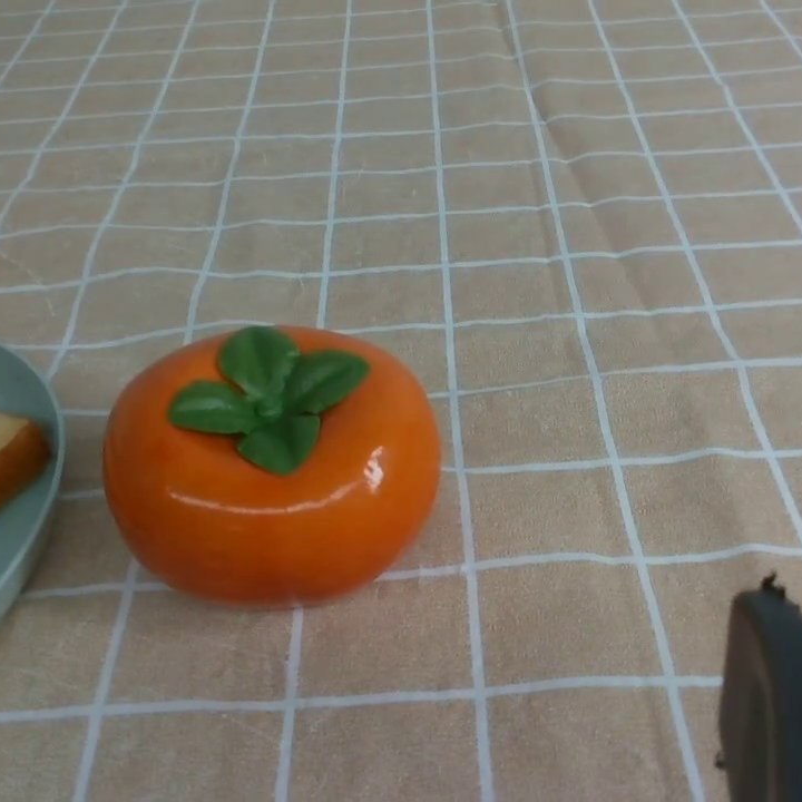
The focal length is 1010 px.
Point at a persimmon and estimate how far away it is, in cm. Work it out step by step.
Location: (273, 432)
Endpoints: (103, 466), (439, 466)
Size in pixels = 439 - 103 = 336 px
Actual size ≈ 8.6 cm
Distance = focal length · actual size / size in pixels = 1010 · 8.6 / 336 = 25.9 cm
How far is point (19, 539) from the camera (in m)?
0.294
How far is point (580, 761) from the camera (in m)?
0.238
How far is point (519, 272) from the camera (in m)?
0.393
